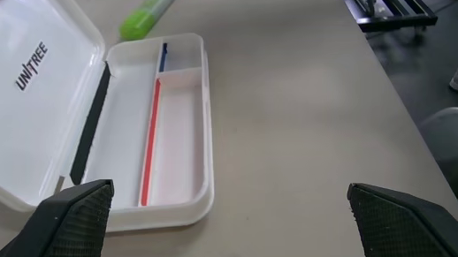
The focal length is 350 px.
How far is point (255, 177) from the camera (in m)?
0.193
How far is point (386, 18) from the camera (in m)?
1.221
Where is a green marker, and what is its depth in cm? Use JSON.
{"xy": [139, 24], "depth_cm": 31.1}
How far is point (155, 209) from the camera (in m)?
0.161
